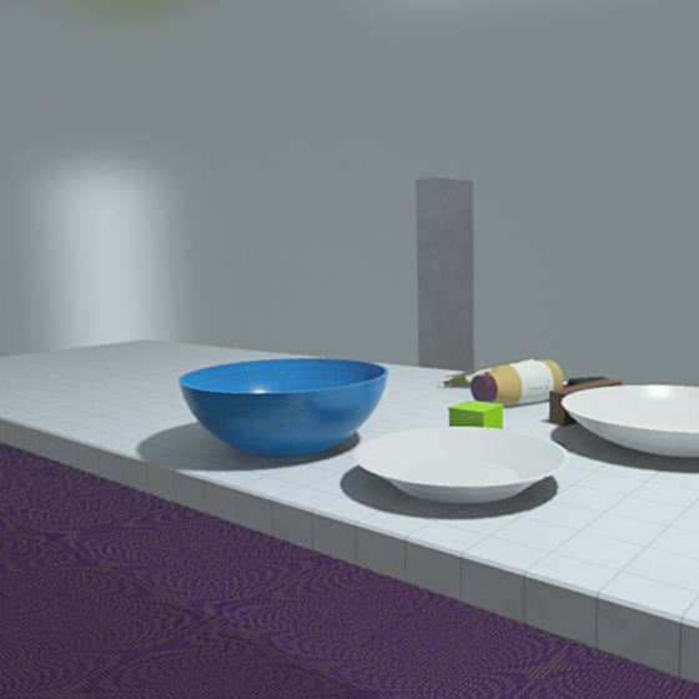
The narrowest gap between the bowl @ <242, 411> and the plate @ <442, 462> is 2.5 centimetres.
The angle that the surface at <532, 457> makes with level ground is 32 degrees.
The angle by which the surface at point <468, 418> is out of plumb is 0 degrees.
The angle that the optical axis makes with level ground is 8 degrees.
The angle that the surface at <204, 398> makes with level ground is 78 degrees.
